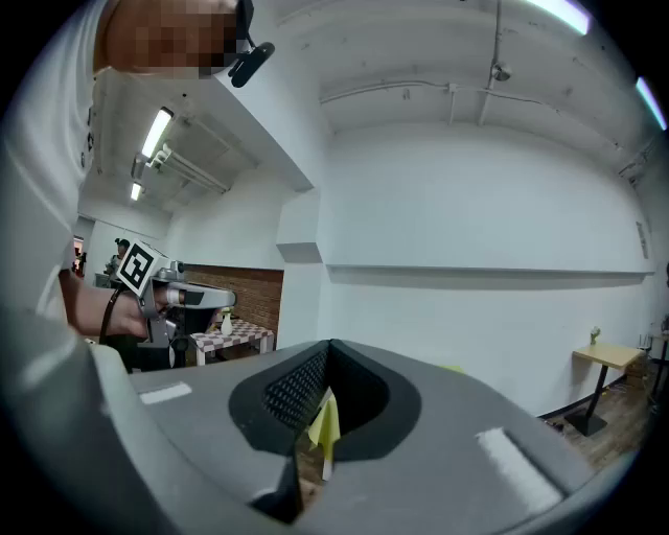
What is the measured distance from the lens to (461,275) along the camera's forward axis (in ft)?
3.413

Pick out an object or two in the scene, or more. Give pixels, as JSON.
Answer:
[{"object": "tablecloth", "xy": [325, 424]}]

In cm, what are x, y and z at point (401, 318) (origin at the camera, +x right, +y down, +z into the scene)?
(53.8, 43.6, 116.3)

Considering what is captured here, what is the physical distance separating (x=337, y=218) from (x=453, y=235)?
37.50 inches

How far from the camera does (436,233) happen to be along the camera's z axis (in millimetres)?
1039

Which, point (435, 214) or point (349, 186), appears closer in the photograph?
point (435, 214)

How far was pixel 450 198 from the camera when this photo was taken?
40.77 inches

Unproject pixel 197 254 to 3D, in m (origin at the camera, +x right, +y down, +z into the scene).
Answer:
(-2.631, -0.177, 2.447)

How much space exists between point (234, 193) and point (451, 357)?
348.8 cm

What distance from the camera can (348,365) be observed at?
88mm

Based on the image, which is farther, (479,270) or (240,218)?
(240,218)

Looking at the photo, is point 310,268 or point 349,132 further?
point 349,132

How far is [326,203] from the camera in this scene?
52.33 inches

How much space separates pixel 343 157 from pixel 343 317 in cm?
162.9

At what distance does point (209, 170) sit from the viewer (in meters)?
2.303

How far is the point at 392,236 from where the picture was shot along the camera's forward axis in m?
1.161

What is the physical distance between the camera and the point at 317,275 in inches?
51.55

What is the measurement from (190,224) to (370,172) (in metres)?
4.102
